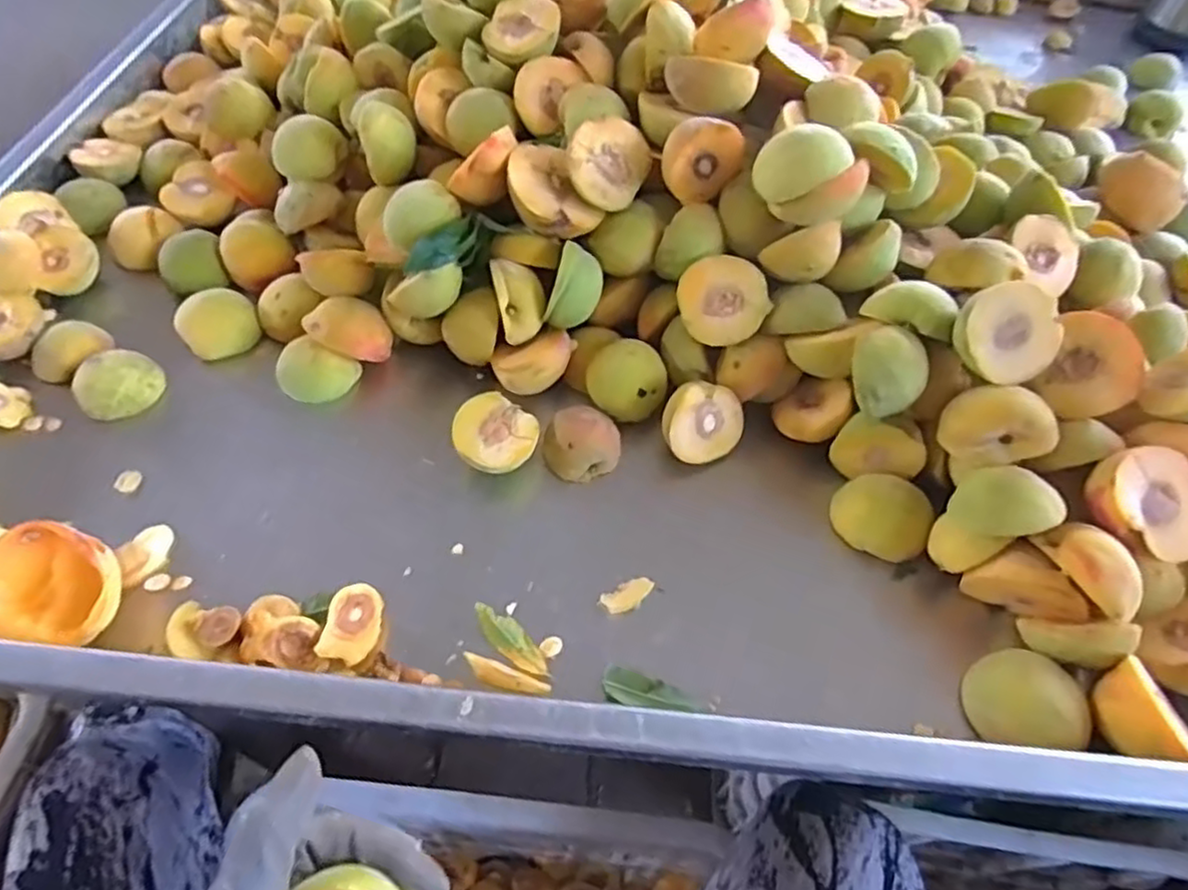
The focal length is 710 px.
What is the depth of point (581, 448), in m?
0.479
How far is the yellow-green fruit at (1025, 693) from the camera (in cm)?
39.6
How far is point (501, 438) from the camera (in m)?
0.476
